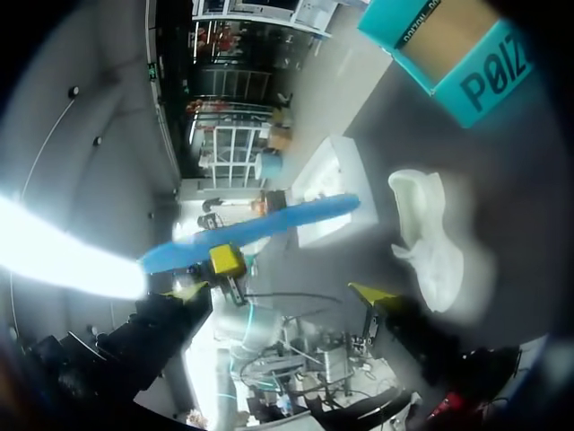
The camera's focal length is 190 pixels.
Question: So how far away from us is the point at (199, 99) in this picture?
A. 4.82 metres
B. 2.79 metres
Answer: B

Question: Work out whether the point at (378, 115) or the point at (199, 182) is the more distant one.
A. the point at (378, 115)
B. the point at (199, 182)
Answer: B

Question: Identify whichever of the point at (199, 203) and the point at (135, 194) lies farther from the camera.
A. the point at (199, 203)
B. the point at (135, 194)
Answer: A

